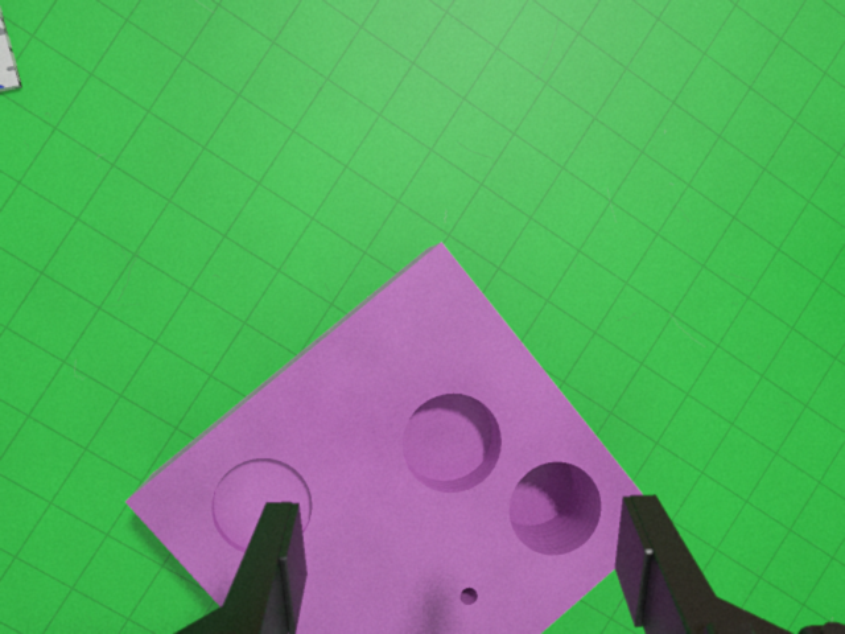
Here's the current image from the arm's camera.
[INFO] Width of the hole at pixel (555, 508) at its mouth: 3.3 cm
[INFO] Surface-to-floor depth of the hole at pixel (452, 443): 1.5 cm
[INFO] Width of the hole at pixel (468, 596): 0.6 cm
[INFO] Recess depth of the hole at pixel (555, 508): 3.2 cm
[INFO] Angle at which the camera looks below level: 83 deg
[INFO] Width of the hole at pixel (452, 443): 3.5 cm
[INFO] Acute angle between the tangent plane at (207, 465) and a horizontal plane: 0 deg
